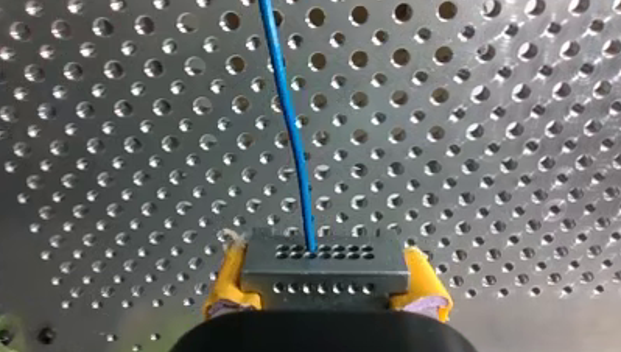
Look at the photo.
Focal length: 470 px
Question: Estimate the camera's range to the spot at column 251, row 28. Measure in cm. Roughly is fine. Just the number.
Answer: 22

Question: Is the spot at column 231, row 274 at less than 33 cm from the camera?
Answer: yes

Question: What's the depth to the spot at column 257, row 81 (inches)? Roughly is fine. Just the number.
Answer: 9

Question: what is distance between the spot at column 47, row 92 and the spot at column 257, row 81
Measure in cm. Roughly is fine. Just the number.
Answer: 11

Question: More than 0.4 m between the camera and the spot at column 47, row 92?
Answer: no

